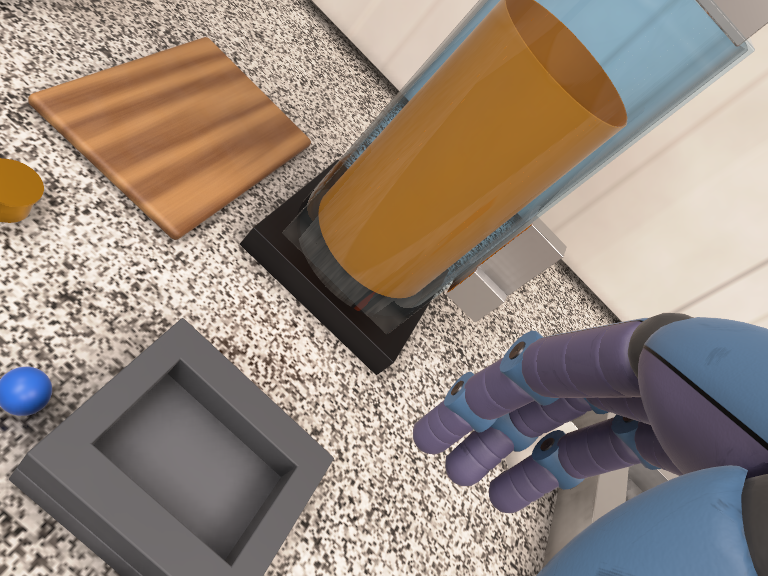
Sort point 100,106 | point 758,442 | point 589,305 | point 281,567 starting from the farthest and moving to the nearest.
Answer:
point 589,305, point 100,106, point 281,567, point 758,442

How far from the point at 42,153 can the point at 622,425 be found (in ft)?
2.438

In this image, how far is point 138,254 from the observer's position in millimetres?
740

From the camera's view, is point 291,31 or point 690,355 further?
point 291,31

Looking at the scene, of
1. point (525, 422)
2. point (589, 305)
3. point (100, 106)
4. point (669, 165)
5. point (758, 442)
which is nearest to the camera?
point (758, 442)

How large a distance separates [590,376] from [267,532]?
0.512m

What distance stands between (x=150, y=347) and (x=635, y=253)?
103.8 centimetres

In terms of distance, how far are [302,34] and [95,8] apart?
43.0 centimetres

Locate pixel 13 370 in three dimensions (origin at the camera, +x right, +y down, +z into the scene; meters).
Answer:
(-0.326, 0.073, 0.556)

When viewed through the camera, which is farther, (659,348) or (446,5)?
(446,5)

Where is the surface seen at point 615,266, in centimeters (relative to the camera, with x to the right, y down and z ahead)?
(49.4, -4.6, 134.9)

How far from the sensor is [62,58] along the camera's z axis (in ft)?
2.714

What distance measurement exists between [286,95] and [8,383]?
71.2 cm

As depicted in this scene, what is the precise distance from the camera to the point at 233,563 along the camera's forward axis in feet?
1.819

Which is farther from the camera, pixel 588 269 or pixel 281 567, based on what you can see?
pixel 588 269

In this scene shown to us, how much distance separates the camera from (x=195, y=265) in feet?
2.570

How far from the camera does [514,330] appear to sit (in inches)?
45.55

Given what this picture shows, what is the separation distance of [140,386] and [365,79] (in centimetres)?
91.3

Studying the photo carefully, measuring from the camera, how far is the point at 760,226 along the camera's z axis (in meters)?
1.199

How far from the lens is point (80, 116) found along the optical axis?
2.531 ft

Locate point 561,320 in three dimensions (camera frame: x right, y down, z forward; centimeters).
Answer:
(36.1, 6.6, 128.6)

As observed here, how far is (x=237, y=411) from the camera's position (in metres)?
0.637

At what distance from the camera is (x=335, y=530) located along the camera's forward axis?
0.709 m
